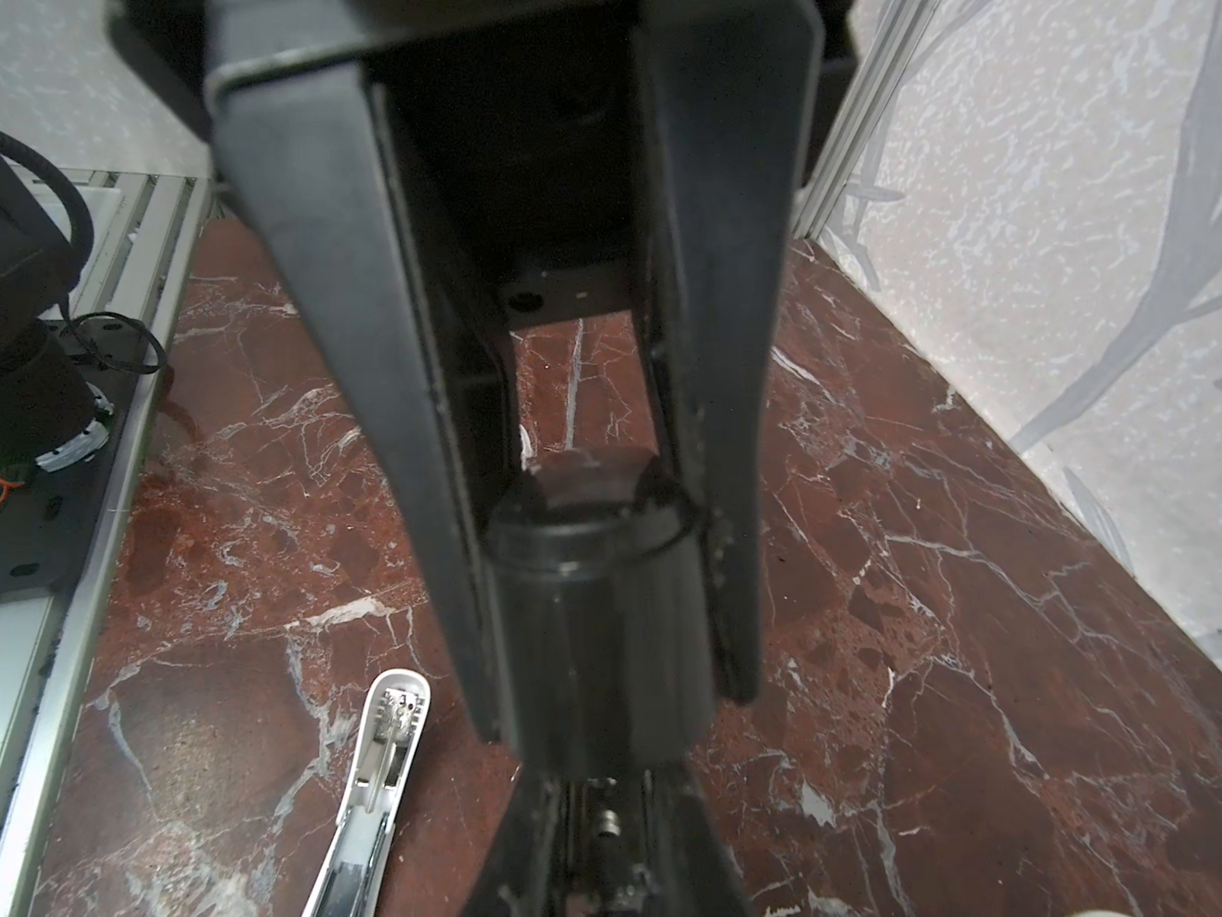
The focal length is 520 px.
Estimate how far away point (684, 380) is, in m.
0.06
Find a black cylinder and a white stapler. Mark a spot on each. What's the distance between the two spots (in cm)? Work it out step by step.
Black cylinder: at (593, 604), depth ≈ 5.2 cm
White stapler: at (373, 763), depth ≈ 23.2 cm
Difference across the image ≈ 15.1 cm
Depth difference = 23.2 − 5.2 = 18.0 cm
Straight-line distance = √(difference across the image² + depth difference²) = √(15.1² + 18.0²) = 23.5 cm
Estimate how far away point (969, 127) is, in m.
0.55
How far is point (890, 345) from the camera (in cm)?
58.0
